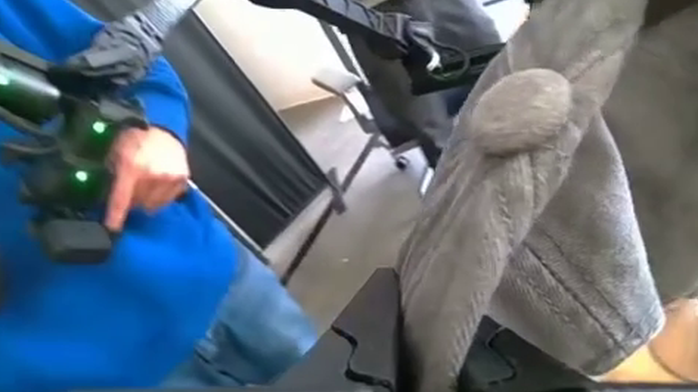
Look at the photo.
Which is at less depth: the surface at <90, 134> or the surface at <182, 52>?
surface at <90, 134>
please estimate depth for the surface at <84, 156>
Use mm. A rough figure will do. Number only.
513
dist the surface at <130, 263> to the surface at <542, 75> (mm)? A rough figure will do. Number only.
675
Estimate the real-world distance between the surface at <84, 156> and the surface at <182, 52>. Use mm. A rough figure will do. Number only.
1708
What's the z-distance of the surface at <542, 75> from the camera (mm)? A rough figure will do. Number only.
84
